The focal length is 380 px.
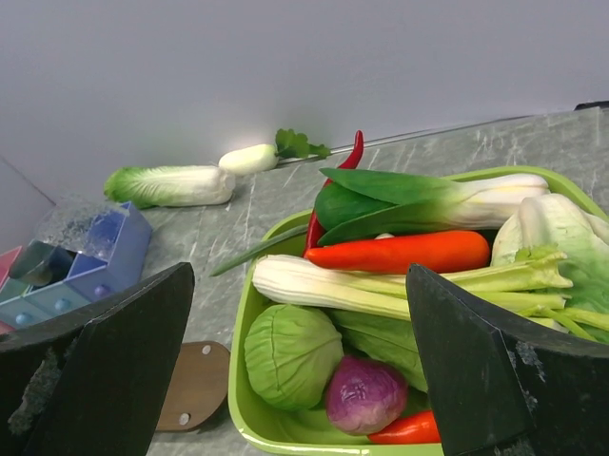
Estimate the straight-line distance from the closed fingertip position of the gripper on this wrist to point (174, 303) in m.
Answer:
0.047

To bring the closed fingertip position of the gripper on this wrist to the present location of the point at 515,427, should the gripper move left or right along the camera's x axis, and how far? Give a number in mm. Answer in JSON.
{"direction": "right", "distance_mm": 44}

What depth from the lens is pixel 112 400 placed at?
3.56 inches

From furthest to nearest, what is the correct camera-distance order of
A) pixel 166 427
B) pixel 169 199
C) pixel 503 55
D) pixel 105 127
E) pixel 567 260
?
pixel 105 127, pixel 169 199, pixel 503 55, pixel 166 427, pixel 567 260

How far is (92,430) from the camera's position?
0.083 meters

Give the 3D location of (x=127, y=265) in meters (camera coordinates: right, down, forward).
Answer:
(-0.303, 0.065, 0.611)

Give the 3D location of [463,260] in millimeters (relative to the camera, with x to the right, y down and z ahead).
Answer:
(143, 32, 349)

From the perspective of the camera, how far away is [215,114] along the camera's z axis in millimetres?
702

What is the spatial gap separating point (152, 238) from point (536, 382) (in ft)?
2.369

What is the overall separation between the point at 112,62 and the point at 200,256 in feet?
1.231

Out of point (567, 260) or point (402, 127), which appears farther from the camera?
point (402, 127)

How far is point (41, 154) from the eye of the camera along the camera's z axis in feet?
2.747

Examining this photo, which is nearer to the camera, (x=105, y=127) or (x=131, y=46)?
(x=131, y=46)

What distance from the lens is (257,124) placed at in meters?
0.709

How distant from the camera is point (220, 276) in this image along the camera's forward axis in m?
0.566

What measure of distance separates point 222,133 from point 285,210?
233mm

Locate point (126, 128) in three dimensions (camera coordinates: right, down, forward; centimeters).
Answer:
(-37.5, -19.8, 75.3)

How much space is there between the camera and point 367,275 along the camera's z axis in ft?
1.164

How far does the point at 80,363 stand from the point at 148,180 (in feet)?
2.292

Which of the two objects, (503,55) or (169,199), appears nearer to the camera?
(503,55)

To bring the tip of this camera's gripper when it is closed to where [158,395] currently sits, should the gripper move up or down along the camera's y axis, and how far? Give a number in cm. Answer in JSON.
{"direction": "down", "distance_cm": 3.5}

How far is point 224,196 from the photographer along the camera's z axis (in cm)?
67.6

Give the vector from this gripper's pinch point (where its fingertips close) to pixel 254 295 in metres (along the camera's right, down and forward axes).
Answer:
(-0.059, 0.060, 0.273)

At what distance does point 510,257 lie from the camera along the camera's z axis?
318mm

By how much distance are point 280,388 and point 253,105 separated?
0.510 m

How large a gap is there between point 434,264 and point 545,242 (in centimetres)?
9.2

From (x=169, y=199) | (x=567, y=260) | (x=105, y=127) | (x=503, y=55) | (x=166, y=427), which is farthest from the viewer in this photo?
(x=105, y=127)
